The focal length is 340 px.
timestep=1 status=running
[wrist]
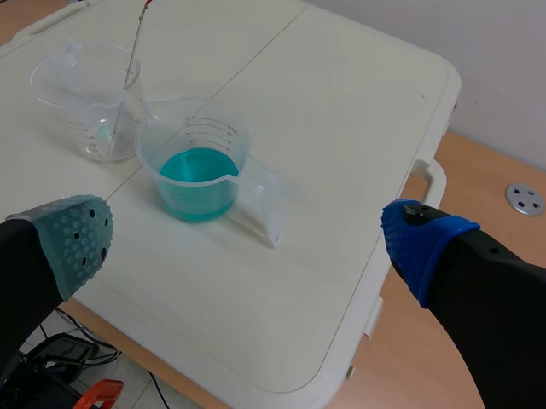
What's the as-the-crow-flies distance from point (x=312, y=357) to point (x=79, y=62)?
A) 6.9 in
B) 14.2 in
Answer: B)
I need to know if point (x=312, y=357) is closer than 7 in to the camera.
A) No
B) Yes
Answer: A)
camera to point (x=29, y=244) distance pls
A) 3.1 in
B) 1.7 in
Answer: A)
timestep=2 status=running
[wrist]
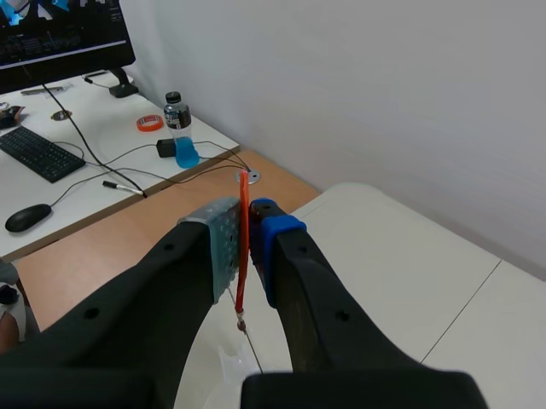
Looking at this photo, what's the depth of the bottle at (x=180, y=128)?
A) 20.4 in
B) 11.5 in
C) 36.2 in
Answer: C)
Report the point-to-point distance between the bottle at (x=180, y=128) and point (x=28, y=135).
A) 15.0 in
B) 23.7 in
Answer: B)
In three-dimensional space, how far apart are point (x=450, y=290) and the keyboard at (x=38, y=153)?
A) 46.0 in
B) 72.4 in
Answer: A)
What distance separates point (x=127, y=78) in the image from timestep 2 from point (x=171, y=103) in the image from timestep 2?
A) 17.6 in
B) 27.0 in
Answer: B)
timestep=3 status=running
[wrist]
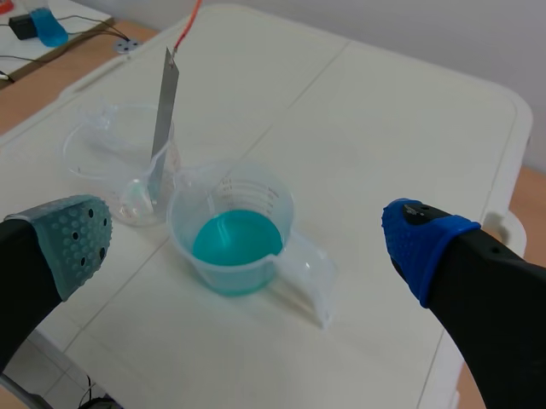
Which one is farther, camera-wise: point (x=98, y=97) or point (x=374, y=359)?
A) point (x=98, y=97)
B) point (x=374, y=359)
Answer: A)
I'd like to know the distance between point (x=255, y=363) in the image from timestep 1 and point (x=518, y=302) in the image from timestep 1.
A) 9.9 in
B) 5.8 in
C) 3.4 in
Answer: A)
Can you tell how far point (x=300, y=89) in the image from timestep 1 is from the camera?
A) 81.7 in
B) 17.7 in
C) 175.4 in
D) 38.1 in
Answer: B)
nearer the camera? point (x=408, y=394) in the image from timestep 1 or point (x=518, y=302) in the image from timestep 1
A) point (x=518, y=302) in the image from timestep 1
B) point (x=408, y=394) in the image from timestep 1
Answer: A)
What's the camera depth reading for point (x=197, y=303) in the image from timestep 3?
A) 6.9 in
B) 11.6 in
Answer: B)
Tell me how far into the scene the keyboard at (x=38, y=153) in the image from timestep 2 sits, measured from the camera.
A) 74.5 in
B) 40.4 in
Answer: B)
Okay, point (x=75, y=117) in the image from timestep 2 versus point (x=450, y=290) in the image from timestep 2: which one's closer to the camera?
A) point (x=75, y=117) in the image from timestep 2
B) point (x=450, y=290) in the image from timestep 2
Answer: B)
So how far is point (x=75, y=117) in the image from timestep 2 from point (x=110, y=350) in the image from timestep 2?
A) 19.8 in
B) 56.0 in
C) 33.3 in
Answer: B)
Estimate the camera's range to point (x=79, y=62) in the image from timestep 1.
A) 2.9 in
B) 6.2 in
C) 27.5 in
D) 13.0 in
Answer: D)
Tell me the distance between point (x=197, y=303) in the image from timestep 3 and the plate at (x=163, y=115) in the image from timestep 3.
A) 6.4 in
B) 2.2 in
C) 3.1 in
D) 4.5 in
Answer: A)
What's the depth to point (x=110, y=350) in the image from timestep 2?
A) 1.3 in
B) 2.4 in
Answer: B)
